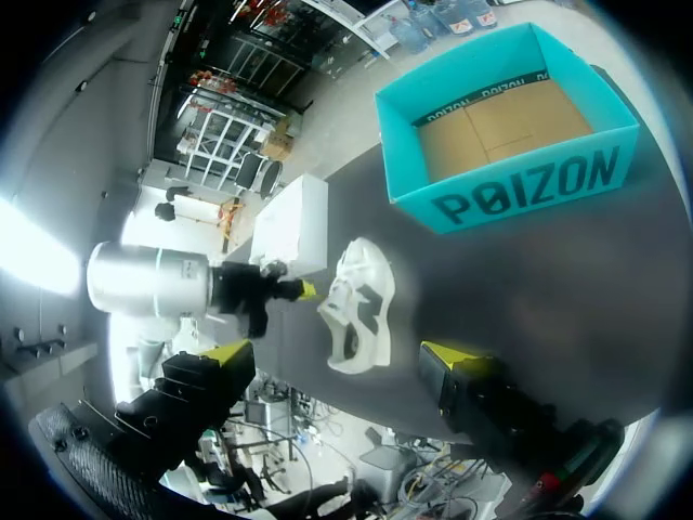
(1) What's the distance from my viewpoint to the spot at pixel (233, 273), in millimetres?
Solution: Looks like 313 millimetres.
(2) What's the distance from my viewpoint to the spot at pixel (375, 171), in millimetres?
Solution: Looks like 565 millimetres.
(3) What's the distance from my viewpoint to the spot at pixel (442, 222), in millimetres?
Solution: Looks like 351 millimetres.
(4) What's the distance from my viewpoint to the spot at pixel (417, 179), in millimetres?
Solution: Looks like 387 millimetres.
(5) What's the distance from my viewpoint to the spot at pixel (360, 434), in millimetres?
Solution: Looks like 1286 millimetres.
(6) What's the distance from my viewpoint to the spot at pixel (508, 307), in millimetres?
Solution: Looks like 283 millimetres.
